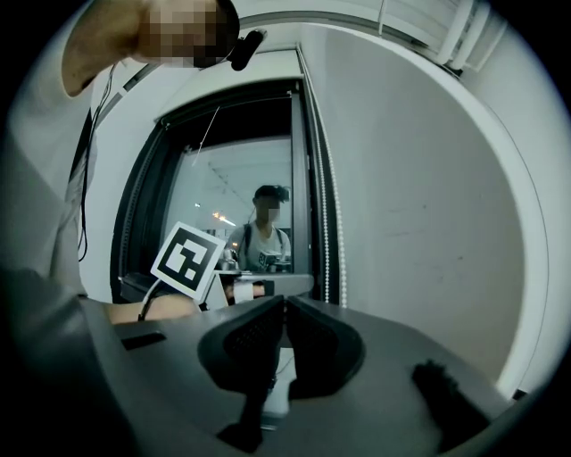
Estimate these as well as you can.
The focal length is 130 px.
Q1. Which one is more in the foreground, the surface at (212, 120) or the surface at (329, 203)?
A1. The surface at (329, 203) is closer.

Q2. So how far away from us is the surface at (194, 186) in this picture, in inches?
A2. That's 21.8 inches.

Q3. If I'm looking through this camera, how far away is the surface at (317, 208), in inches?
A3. Estimated at 10.1 inches.

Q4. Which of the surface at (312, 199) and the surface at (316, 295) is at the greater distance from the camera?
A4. Probably the surface at (312, 199).

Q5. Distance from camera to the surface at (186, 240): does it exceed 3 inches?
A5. Yes

